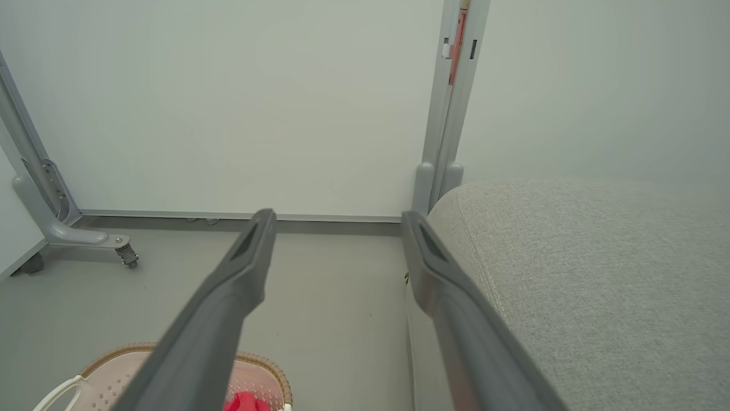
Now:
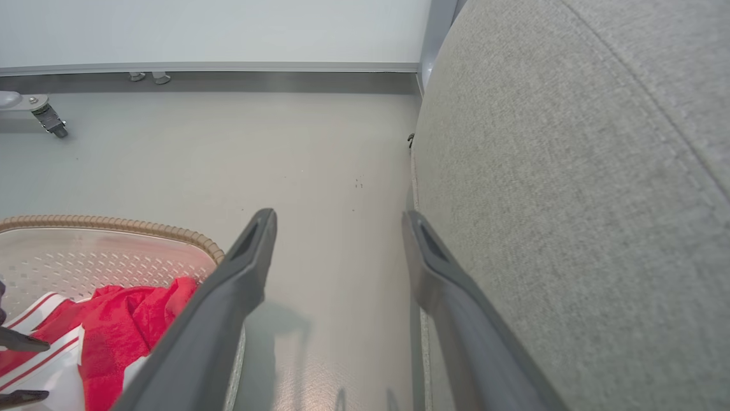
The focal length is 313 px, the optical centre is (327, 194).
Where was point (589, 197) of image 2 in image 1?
hidden
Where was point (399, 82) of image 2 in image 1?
[390, 231]
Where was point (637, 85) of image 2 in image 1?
[490, 298]
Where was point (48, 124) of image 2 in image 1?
[127, 259]
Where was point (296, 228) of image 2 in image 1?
[320, 354]
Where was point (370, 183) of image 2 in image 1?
[376, 315]
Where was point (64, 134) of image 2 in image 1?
[134, 265]
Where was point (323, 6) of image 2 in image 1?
[340, 183]
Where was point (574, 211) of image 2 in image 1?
hidden
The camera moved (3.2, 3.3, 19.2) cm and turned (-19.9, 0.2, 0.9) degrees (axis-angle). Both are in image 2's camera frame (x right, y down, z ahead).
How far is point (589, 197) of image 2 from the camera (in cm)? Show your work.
Same point in image 1: hidden, so can't triangulate
Depth by eye ≈ 11.1 cm
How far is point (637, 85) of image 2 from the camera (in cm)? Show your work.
Same point in image 1: (490, 298)
Lens distortion: too large to triangulate
Depth by eye ≈ 11.5 cm
